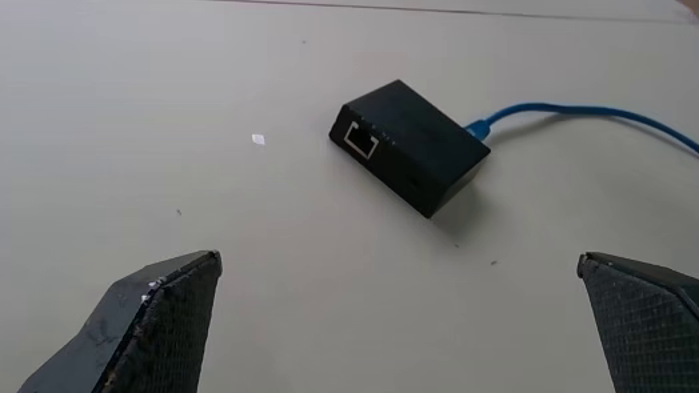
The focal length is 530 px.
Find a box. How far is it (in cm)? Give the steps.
Location: (408, 145)
Endpoints: (355, 99), (460, 185)
Apparent size = √((460 - 355)² + (185 - 99)²) = 136 px
Physical size ≈ 5.7 cm
Distance from the camera = focal length · physical size / apparent size = 530 · 5.7 / 136 = 22.2 cm
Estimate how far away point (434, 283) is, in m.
0.194
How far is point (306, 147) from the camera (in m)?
0.217
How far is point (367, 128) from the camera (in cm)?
21.7
